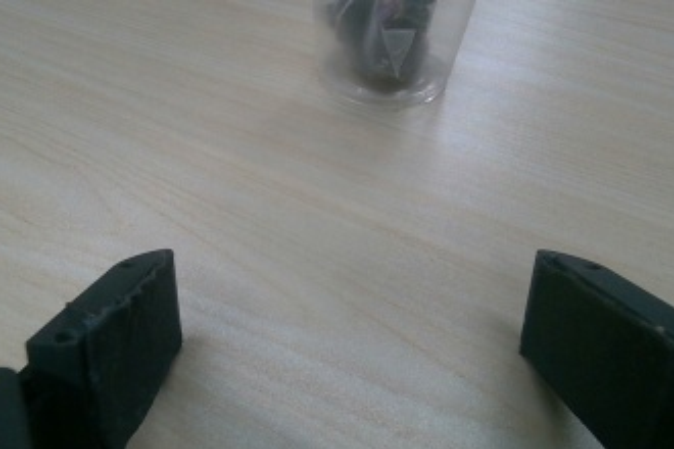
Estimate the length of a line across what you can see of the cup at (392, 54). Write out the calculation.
Physical span ≈ 4.8 cm
Opposite edges: (317, 54), (456, 54)
Span in pixels = 456 − 317 = 139 px
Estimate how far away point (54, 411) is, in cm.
6.0
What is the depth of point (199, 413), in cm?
9.4
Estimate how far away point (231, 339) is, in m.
0.104
